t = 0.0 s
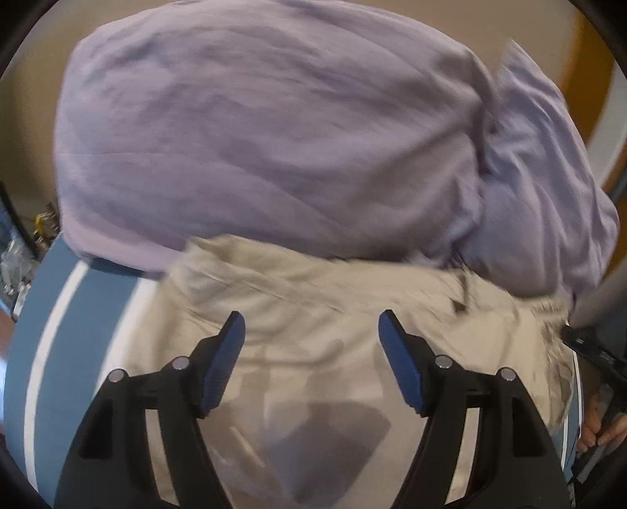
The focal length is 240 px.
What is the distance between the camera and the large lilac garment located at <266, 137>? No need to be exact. Around 19 centimetres.
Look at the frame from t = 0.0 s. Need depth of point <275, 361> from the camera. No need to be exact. Around 19 centimetres.
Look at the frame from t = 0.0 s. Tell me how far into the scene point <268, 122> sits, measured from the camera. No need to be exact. Around 18 centimetres.
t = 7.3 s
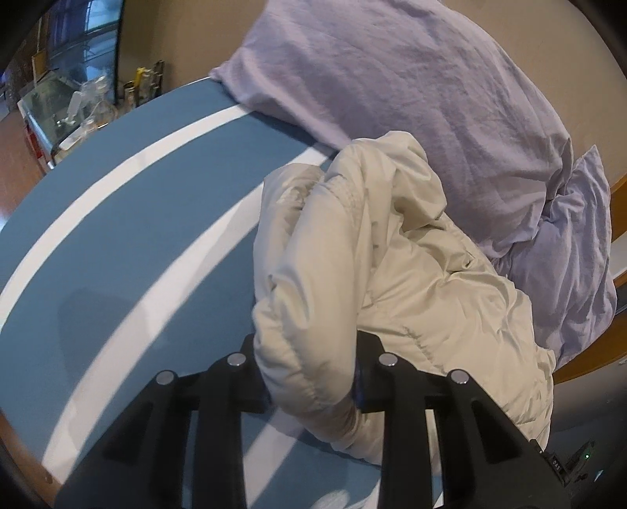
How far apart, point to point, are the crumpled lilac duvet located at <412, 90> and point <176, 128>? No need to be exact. Around 30 centimetres.
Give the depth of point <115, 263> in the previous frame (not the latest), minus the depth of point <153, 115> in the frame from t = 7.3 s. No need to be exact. 4 centimetres.
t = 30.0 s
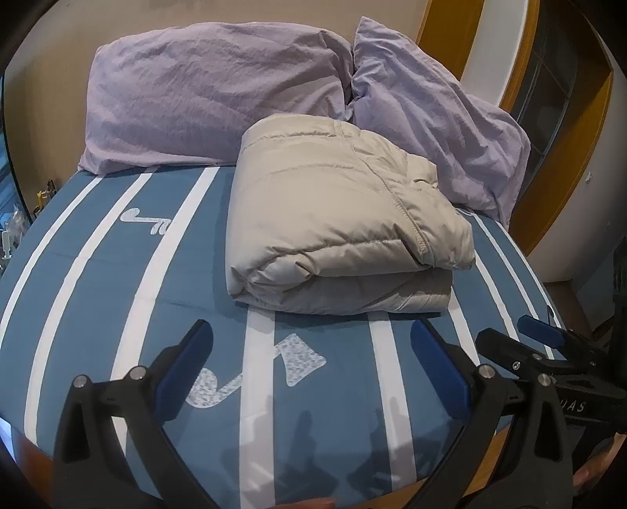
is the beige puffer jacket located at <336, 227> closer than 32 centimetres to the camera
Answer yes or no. Yes.
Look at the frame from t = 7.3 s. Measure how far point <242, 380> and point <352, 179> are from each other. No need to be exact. Around 10 centimetres.
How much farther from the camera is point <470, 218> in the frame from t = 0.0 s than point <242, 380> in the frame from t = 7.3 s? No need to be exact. 19 centimetres.
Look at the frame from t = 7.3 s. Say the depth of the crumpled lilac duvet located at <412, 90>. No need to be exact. Around 24 centimetres.
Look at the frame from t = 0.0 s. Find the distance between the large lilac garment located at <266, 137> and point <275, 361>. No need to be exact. Around 19 centimetres.
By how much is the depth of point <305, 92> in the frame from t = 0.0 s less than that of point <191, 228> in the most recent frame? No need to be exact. 13 centimetres.
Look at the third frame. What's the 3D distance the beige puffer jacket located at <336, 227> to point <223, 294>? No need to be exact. Around 14 centimetres.
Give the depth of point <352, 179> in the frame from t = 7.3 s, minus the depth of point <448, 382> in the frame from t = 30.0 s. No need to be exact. 4 centimetres.
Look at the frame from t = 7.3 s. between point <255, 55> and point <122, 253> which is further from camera Point <255, 55>.
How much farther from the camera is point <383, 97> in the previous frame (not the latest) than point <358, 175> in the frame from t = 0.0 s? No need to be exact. 5 centimetres.
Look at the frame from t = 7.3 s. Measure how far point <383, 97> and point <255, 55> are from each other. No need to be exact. Around 20 centimetres.
